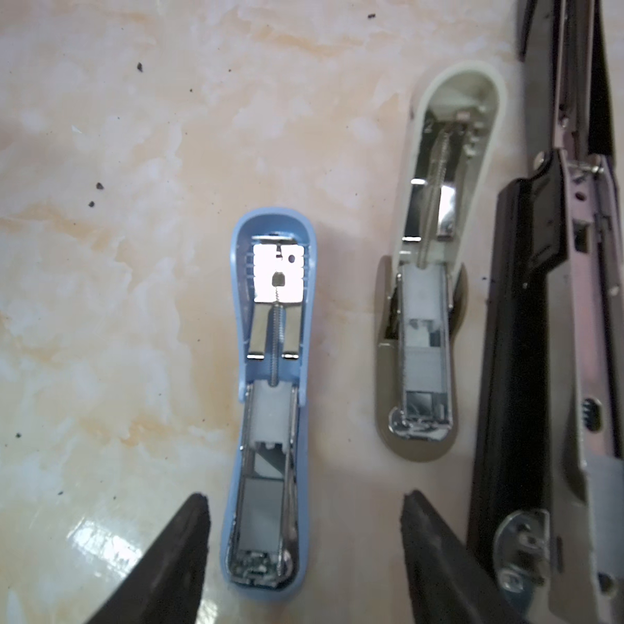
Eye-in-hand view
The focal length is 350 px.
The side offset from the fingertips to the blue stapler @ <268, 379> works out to 0.4 inches left.
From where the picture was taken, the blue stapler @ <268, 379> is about 4.6 inches away.
